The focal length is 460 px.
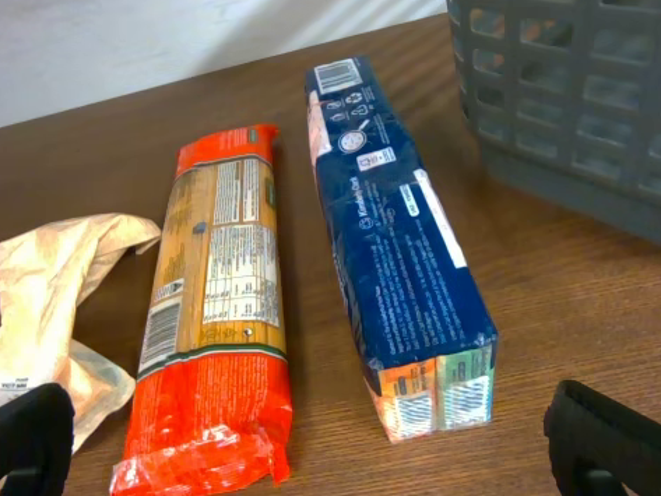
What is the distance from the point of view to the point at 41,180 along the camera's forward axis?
47.7 cm

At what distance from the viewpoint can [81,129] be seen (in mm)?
545

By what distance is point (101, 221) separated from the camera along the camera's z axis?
0.321 metres

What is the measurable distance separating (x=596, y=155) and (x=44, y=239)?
0.374 metres

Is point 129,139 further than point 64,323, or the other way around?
point 129,139

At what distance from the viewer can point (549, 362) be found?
0.762ft

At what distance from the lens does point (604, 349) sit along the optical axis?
23.1 centimetres

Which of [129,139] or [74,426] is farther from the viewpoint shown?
[129,139]

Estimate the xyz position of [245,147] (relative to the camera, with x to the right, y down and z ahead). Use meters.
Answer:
(-0.071, -0.084, 0.378)

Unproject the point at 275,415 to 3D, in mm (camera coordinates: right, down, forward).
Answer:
(-27, 83, 223)

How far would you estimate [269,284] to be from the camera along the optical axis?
0.277 meters

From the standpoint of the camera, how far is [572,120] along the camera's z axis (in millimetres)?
246

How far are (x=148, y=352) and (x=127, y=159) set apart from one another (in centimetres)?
28.2

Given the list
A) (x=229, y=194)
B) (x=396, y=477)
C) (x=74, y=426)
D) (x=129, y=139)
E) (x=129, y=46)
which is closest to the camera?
(x=74, y=426)

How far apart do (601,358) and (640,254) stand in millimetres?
78

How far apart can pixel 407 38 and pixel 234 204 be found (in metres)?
0.336

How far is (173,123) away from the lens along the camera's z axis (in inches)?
19.83

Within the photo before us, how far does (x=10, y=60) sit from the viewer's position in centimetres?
54.7

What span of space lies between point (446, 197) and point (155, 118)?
362 millimetres

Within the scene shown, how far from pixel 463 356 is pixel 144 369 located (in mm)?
175

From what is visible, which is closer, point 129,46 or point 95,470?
point 95,470

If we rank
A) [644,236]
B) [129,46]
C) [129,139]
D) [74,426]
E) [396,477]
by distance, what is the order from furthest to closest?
1. [129,46]
2. [129,139]
3. [644,236]
4. [396,477]
5. [74,426]

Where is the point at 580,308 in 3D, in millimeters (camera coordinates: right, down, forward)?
(138, 33, 249)
